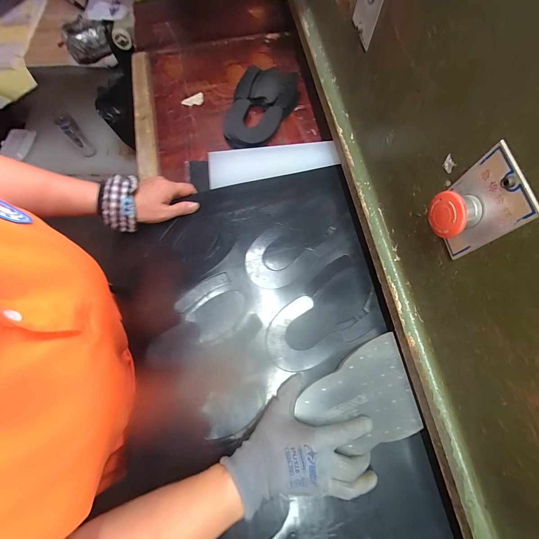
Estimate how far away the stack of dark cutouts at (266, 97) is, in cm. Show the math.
Endpoints: (253, 65), (253, 147)
Physical size ~ 16.6 cm
Apparent size = 147 - 65 = 82 px
Focal length ~ 280 px
Depth = focal length * physical size / apparent size = 280 * 16.6 / 82 = 56.7 cm
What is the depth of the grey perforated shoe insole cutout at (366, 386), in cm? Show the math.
Endpoints: (296, 418), (407, 375)
Physical size ~ 15.1 cm
Apparent size = sqrt((407 - 296)**2 + (418 - 375)**2) = 119 px
Depth = focal length * physical size / apparent size = 280 * 15.1 / 119 = 35.5 cm
